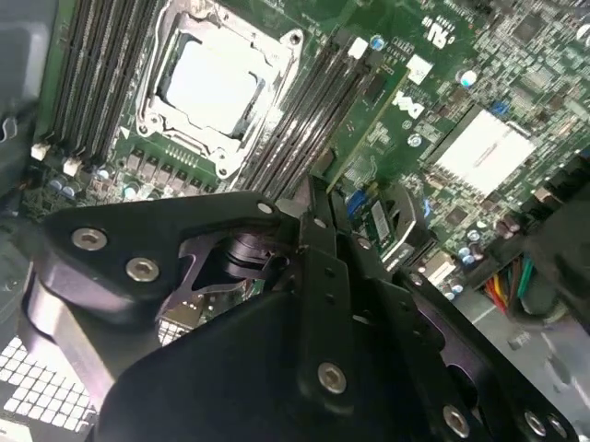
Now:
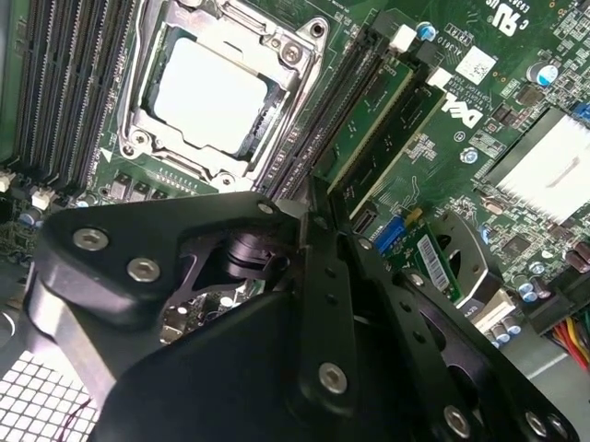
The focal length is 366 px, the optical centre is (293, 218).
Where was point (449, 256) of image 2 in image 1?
[392, 215]
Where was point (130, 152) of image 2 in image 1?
[144, 131]
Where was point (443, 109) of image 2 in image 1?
[393, 103]
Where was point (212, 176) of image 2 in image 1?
[210, 152]
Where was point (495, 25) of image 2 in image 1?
[429, 39]
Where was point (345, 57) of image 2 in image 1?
[316, 60]
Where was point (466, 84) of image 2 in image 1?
[410, 83]
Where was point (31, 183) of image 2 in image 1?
[63, 154]
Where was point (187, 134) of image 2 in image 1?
[192, 117]
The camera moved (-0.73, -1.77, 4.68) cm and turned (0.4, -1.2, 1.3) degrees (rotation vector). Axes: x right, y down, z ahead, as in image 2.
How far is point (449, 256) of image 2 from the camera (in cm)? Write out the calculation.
Same point in image 1: (392, 215)
Lens distortion: small
With the camera's turn undone = (392, 215) rotated by (-0.4, 1.2, -1.3) degrees = (400, 215)
Shift in x = 400 − 449 = -49 px
Pixels from centre = 400 − 293 = 107 px
Depth = (focal length × move right − pixels from centre × move ahead) ÷ shift = (366 × (-0.73) − 107 × 4.68) ÷ (-49) = (-267.18 − 500.76) ÷ (-49) = -767.94 ÷ (-49) = 15.7 cm
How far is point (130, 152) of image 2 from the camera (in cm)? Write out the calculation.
Same point in image 1: (144, 131)
Lens distortion: small
With the camera's turn undone = (144, 131) rotated by (-0.4, 1.2, -1.3) degrees = (151, 138)
Shift in x = 151 − 130 = 21 px
Pixels from centre = 151 − 293 = -142 px
Depth = (focal length × move right − pixels from centre × move ahead) ÷ shift = (366 × (-0.73) − (-142) × 4.68) ÷ 21 = (-267.18 − (-664.56)) ÷ 21 = 397.38 ÷ 21 = 18.9 cm
